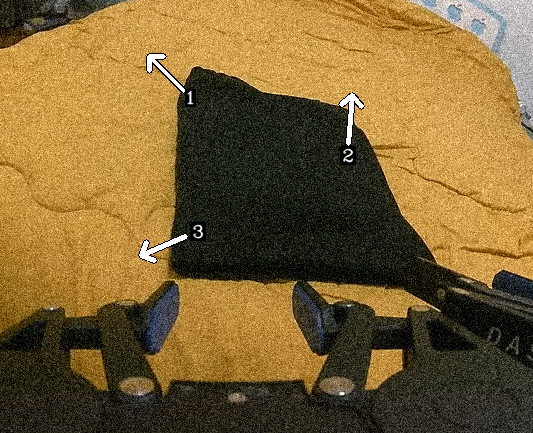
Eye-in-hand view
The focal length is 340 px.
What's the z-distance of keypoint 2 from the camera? About 25.7 inches.
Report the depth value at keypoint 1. About 20.0 inches.
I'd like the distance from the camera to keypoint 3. About 10.2 inches.
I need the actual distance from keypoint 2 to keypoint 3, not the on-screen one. About 21.8 inches.
